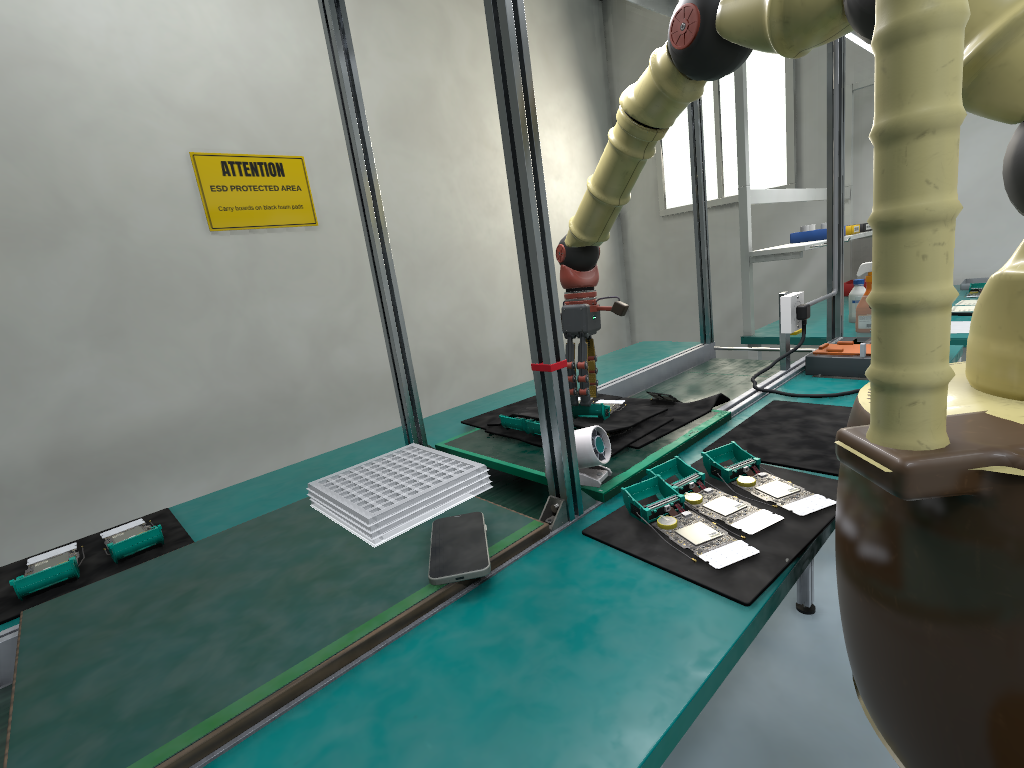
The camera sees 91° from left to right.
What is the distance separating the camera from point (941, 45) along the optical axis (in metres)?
0.29

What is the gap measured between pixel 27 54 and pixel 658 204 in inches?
119.95

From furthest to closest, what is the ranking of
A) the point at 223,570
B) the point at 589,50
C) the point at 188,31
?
the point at 589,50, the point at 188,31, the point at 223,570

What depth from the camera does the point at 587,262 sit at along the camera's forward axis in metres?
0.95

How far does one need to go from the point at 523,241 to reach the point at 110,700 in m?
0.65

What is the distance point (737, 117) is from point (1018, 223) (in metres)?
1.51

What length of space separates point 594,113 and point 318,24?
182.9 cm

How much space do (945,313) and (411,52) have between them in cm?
268.6

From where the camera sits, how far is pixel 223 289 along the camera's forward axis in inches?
76.49

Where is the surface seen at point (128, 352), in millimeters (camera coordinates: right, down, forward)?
(-1339, -110, 1761)

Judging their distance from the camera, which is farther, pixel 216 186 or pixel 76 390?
pixel 216 186

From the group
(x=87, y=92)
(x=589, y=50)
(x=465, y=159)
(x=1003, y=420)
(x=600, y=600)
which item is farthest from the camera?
(x=589, y=50)

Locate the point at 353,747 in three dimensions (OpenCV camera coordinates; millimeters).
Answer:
(-130, 298, 414)

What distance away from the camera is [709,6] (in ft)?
1.91

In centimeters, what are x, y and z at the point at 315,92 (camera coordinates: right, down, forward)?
(-82.5, -122.4, 211.8)

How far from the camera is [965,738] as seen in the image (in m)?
0.37

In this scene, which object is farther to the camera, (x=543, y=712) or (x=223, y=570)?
(x=223, y=570)

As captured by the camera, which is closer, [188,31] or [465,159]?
[188,31]

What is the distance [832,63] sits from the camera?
134.3 cm

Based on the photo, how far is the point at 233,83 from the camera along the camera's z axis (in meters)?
1.91

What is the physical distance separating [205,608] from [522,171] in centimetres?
65.1

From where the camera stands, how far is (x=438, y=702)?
445mm

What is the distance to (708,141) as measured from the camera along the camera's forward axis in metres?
3.00
